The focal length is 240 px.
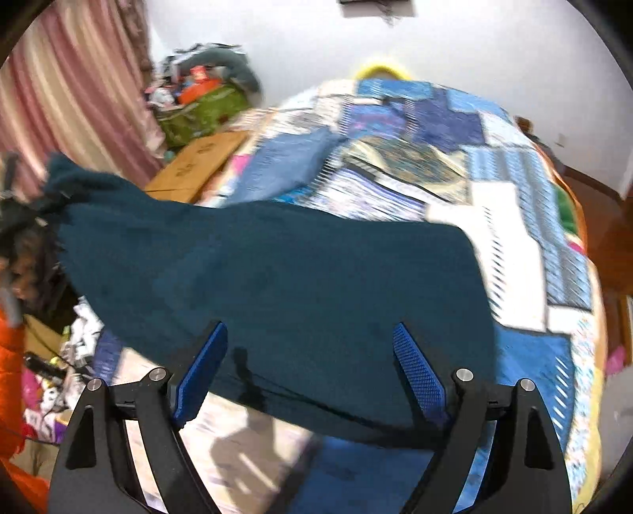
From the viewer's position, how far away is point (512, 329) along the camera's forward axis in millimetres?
171

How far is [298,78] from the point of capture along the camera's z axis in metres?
1.293

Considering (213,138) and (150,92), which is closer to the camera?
(213,138)

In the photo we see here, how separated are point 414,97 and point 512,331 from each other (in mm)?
685

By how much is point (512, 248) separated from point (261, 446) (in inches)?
12.39

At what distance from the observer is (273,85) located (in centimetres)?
138.5

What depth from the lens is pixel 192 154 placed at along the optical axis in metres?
0.809

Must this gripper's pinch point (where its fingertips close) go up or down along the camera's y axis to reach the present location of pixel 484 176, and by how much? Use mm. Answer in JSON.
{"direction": "up", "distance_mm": 199}

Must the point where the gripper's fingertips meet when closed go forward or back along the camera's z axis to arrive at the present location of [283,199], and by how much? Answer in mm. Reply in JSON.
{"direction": "forward", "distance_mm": 220}

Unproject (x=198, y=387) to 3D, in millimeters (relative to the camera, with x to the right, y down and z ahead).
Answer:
(-38, 43, 70)

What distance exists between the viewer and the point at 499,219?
279mm

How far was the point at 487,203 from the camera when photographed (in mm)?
308

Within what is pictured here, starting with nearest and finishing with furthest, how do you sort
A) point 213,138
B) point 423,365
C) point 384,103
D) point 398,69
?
point 423,365 < point 384,103 < point 213,138 < point 398,69

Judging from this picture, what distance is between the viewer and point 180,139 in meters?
1.462

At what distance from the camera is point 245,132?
0.802 m

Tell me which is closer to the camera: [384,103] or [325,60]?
[384,103]

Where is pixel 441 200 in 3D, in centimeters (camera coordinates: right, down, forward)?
(21.1, -10.0, 34.0)

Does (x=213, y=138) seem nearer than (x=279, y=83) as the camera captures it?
Yes

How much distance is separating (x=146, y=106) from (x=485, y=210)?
2.087 metres

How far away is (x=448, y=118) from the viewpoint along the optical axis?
1.540 feet

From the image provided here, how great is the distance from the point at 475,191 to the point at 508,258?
7.22 inches

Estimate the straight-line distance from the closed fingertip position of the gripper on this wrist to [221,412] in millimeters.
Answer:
87

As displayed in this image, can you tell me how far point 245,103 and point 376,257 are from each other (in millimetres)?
1855

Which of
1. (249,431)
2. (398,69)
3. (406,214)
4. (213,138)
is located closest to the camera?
(249,431)

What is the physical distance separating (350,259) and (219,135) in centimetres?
96.4

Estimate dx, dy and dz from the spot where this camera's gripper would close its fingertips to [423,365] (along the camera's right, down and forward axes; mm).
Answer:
(39, 0, -55)

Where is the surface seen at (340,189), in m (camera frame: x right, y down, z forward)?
(0.044, -0.104, 0.334)
